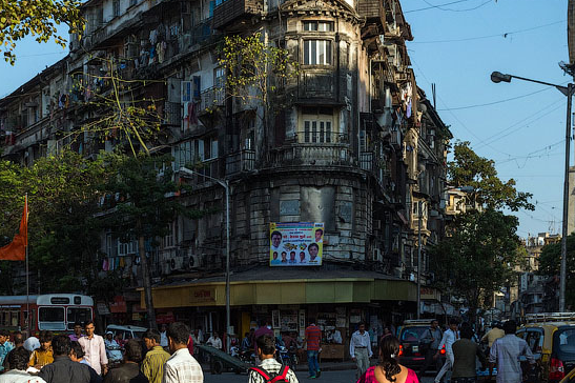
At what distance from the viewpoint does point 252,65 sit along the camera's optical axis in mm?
44246

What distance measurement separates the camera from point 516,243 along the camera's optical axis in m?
66.1

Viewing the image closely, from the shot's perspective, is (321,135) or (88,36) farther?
(88,36)

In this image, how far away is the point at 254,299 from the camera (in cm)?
4371

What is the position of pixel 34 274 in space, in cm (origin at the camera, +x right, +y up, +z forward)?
(-1525, -496, 6283)

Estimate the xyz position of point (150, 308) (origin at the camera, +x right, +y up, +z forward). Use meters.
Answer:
(-5.72, -4.90, 43.80)

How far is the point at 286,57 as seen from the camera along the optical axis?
4172 centimetres

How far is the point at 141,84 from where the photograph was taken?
53.7 m

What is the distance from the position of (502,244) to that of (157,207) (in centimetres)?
2743

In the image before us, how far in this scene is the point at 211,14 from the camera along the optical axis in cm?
4850

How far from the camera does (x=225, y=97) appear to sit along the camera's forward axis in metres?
47.0

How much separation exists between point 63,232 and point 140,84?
8.82 metres

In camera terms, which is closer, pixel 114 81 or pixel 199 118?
pixel 114 81

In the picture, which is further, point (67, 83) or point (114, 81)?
point (67, 83)

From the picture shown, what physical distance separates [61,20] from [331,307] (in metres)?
31.3

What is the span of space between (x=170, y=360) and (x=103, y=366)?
6.54 metres

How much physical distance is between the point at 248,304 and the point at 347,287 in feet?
14.2

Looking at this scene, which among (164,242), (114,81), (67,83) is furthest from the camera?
(67,83)

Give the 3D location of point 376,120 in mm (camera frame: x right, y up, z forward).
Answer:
(4179, 3327, 49162)

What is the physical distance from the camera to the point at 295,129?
146 ft

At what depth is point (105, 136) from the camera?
18945mm

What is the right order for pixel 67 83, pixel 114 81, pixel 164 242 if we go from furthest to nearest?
pixel 67 83, pixel 164 242, pixel 114 81

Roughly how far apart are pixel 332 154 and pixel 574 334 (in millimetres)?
26236
